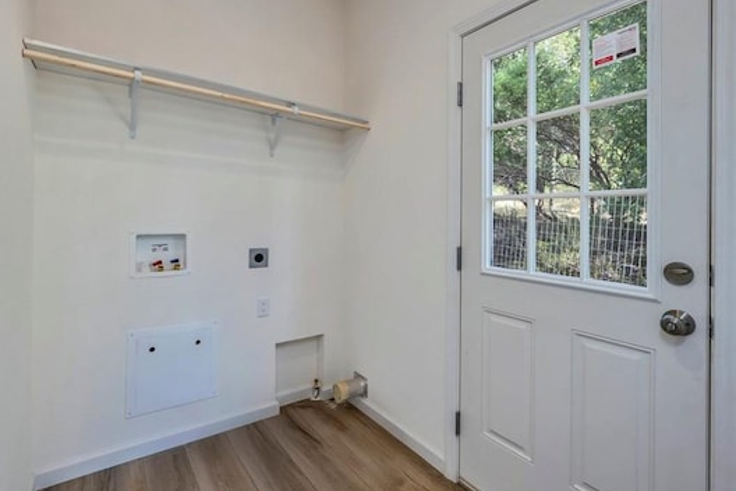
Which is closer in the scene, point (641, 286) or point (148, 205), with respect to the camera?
point (641, 286)

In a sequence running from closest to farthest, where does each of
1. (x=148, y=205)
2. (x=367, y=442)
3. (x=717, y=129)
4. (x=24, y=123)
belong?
1. (x=717, y=129)
2. (x=24, y=123)
3. (x=148, y=205)
4. (x=367, y=442)

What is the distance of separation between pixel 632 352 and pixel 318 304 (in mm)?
1622

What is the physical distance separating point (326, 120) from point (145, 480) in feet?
6.51

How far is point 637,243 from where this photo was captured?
45.8 inches

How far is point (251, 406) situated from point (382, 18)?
2.41 meters

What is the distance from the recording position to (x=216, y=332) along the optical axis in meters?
1.91

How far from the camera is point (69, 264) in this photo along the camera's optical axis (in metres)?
1.49

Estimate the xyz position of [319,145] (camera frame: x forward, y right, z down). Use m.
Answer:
(2.24, -0.32, -0.65)

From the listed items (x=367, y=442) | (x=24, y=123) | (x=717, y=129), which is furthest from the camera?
(x=367, y=442)

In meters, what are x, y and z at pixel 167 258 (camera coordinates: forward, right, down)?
(1.76, -1.04, 0.06)

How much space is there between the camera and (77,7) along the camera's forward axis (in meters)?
1.45

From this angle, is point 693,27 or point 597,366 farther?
point 597,366

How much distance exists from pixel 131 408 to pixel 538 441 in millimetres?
1822

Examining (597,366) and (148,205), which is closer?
(597,366)

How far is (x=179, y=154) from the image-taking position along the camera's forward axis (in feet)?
5.69

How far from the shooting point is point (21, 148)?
3.82 ft

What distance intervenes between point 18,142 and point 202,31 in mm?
1098

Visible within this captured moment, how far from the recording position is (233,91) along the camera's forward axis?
1.66 metres

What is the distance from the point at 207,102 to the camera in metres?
1.79

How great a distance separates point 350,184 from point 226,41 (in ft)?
3.60

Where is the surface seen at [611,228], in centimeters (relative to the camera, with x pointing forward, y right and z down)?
(121, 80, -6)

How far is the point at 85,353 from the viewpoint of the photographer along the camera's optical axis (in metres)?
1.56
